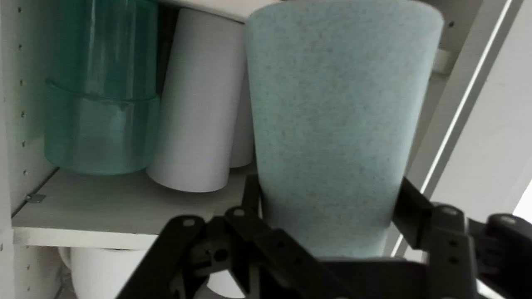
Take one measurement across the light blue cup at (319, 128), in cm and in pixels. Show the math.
True size ~ 6.6 cm
Endpoints: (254, 128), (415, 128)
Size in pixels = 415 - 254 = 161 px
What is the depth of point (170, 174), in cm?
29.7
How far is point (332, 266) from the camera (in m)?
0.092
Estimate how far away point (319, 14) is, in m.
0.096
